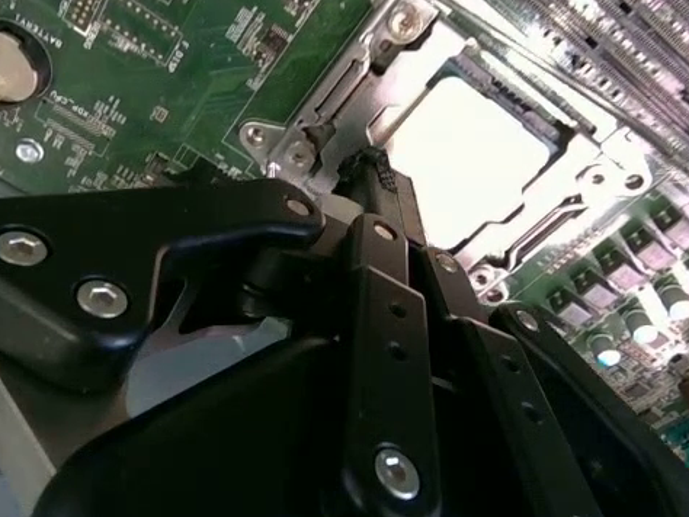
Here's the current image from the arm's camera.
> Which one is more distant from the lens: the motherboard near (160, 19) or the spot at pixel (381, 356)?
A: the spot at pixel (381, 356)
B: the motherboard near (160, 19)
B
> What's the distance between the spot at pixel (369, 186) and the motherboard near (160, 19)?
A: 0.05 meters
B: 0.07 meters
B
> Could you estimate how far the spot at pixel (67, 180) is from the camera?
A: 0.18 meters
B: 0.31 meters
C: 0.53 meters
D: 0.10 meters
A
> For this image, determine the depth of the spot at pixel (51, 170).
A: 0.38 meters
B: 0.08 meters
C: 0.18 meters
C
